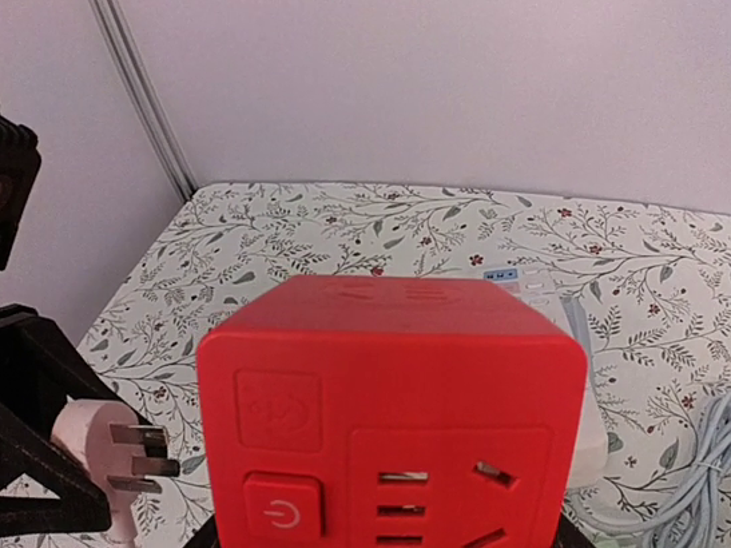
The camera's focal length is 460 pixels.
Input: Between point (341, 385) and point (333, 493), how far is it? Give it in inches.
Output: 0.7 inches
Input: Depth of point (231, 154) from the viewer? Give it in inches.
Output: 28.5 inches
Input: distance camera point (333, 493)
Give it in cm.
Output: 6.4 centimetres
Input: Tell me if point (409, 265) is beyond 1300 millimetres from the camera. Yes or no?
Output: No
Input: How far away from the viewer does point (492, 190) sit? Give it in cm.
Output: 60.6 centimetres
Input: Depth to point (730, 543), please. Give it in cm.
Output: 24.0 centimetres
